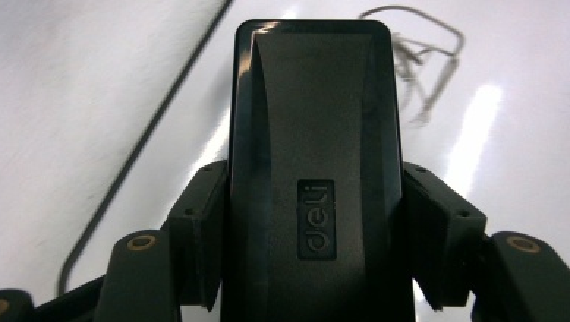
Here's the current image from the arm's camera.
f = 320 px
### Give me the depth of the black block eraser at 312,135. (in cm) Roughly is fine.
8

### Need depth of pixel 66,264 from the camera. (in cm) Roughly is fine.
11

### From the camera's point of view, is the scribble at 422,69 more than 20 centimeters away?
no

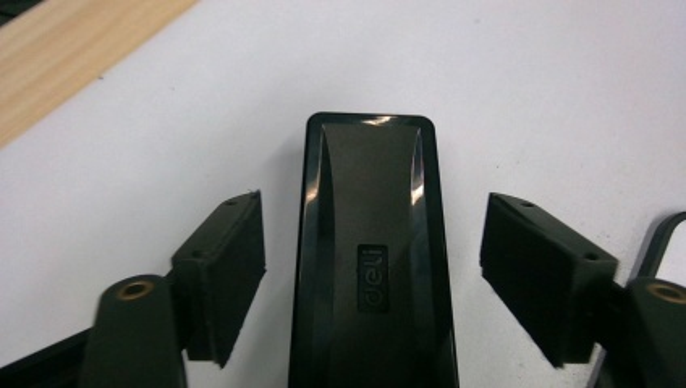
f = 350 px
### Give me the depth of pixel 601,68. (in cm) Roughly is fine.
19

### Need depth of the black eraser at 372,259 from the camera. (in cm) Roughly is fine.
11

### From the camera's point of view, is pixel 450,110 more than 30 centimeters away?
no

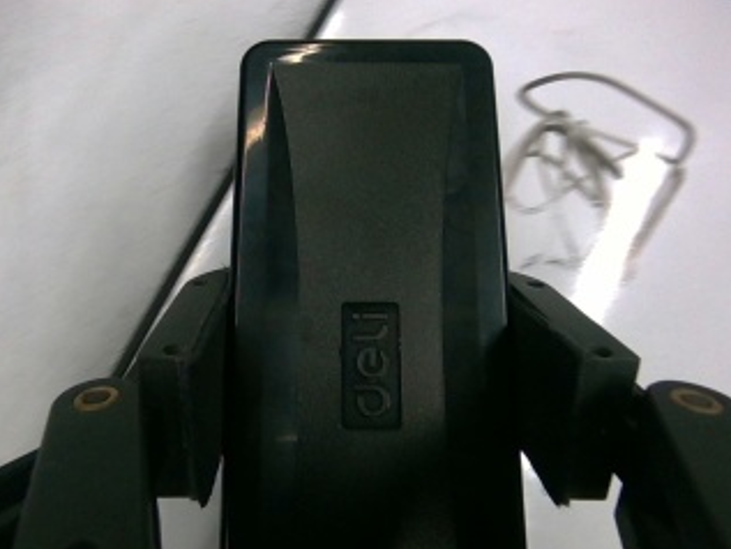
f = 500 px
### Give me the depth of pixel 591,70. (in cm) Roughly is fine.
13

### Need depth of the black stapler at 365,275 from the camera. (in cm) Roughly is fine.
8

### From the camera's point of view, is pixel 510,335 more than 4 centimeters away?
yes

